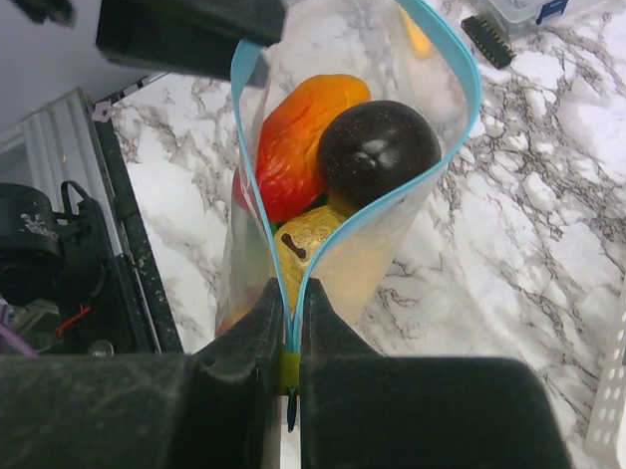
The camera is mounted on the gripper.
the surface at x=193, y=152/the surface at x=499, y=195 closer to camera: The surface at x=499, y=195.
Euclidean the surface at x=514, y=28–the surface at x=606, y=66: 9.8 cm.
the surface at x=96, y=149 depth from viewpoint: 50.2 cm.
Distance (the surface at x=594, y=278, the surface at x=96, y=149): 56.4 cm.
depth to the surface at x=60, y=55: 50.1 cm.
